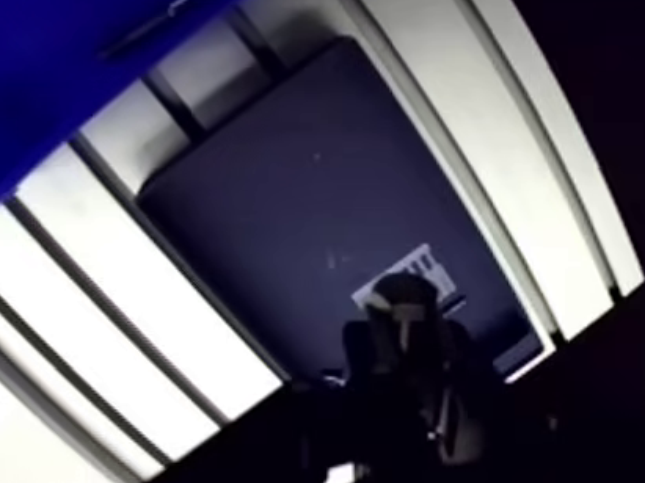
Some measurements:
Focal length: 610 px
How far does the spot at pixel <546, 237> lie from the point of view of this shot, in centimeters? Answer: 34.2 cm
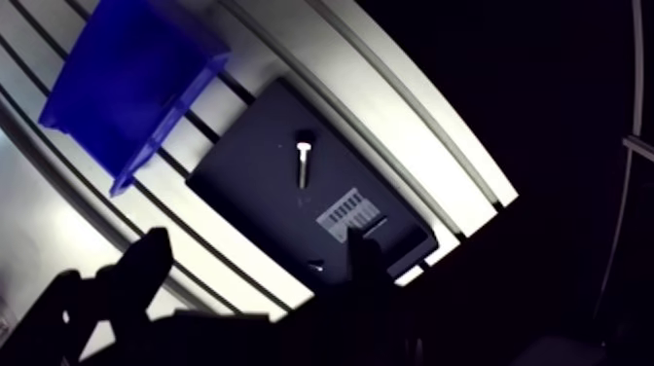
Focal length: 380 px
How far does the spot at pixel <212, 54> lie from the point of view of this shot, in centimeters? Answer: 23.8 cm
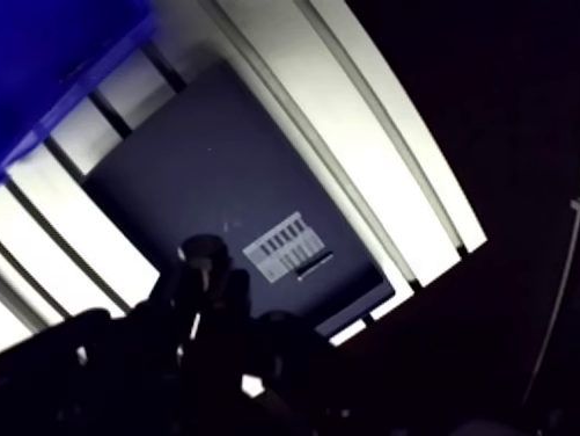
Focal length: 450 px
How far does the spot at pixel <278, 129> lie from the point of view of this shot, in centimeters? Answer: 28.7 cm
